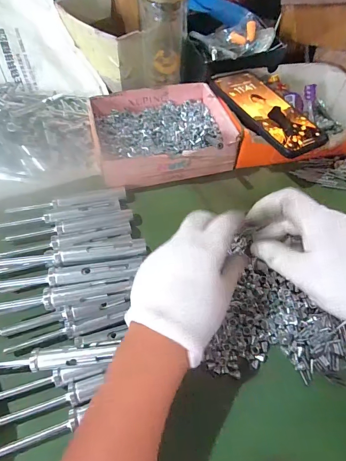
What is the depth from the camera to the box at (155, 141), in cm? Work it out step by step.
Opposite edges: (93, 135), (240, 135)
Real size across the line of sight ≈ 19.7 cm
Size in pixels = 240 - 93 = 147 px
Focal length ≈ 320 px
Distance from the camera = focal length × real size / size in pixels = 320 × 19.7 / 147 = 42.9 cm
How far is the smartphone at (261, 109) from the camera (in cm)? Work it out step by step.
Opposite edges: (226, 74), (308, 152)
Real size across the line of sight ≈ 14.8 cm
Size in pixels = √((308 - 226)² + (152 - 74)²) = 113 px
Distance from the camera = focal length × real size / size in pixels = 320 × 14.8 / 113 = 41.9 cm
